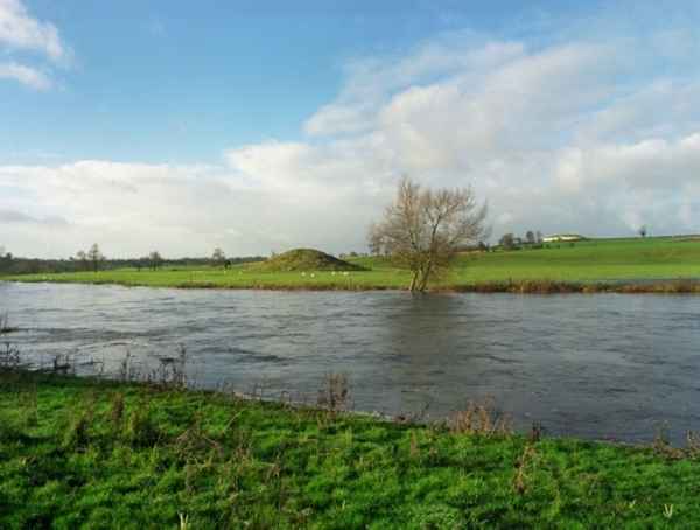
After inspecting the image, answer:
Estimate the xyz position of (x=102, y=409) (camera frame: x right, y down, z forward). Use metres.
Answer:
(-5.41, 3.14, 10.61)

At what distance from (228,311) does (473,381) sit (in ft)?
92.0

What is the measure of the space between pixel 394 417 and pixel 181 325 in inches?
909

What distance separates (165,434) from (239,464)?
7.38 ft

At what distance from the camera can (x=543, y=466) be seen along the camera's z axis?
7820mm

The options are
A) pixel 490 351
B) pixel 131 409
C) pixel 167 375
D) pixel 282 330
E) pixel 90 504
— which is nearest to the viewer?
pixel 90 504

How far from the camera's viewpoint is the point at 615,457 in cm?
848

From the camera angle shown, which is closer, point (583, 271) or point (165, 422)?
point (165, 422)

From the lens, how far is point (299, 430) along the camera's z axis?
31.7 feet

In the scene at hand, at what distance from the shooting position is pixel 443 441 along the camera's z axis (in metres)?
8.98

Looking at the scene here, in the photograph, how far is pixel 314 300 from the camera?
161 ft

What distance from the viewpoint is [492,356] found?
19672mm

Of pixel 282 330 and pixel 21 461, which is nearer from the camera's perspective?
pixel 21 461

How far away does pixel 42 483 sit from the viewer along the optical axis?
675cm

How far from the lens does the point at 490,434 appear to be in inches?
374

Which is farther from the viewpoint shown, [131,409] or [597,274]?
[597,274]

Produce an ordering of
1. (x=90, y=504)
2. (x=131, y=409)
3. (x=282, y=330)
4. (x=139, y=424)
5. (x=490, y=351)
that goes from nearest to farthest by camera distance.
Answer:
(x=90, y=504) < (x=139, y=424) < (x=131, y=409) < (x=490, y=351) < (x=282, y=330)

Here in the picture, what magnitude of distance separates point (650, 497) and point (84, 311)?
4317 centimetres

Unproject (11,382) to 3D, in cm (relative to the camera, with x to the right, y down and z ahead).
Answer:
(-913, 316, 1309)

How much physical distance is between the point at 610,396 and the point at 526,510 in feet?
29.8

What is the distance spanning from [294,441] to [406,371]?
8.79 metres

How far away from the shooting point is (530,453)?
26.3ft

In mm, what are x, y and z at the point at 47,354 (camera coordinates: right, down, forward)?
(-12746, 3757, 20469)
